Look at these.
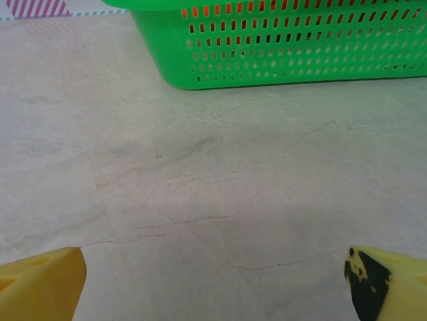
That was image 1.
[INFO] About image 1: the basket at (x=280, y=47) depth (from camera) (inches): 7.8
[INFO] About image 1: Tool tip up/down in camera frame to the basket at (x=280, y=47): up
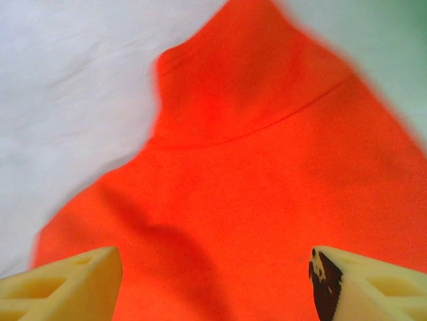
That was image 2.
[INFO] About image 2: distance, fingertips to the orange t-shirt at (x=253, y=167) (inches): 4.9
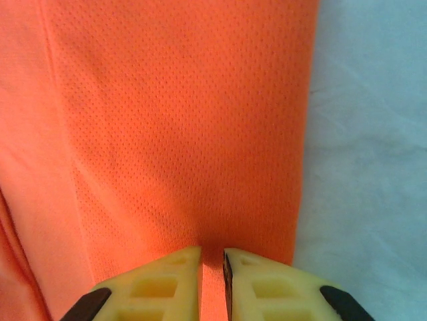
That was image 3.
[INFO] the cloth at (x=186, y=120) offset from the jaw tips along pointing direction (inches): 0.5
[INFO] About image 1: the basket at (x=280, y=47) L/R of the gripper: right
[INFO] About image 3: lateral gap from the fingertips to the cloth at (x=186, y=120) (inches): 0.3 to the left
